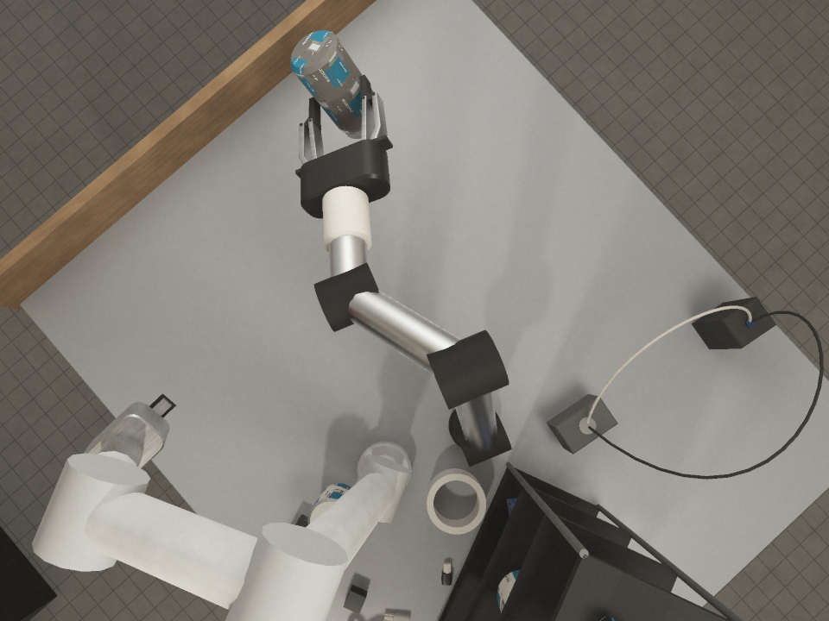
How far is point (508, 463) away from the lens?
3.457 feet

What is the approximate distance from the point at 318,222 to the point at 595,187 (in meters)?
0.497

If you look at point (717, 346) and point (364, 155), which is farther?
point (717, 346)

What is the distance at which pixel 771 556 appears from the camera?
70.14 inches

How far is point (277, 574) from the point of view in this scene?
429 millimetres

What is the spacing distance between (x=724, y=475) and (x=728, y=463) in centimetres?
27.3

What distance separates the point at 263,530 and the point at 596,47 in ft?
6.097

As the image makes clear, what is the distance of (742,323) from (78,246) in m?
1.111

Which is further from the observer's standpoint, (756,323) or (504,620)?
(756,323)

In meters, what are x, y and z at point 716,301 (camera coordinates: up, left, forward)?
(0.016, -0.530, 1.086)

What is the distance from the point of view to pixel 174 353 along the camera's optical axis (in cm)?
108.2

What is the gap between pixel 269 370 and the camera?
1079 mm

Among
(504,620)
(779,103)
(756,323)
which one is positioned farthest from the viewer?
(779,103)

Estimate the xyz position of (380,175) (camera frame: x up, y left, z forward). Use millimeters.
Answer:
(164, 41, 753)

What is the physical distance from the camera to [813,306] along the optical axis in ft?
6.019

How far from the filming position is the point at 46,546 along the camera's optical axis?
501mm

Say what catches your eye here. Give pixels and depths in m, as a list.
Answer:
- jar [331,79]: 0.814 m

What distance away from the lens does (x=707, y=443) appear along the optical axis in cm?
106.8
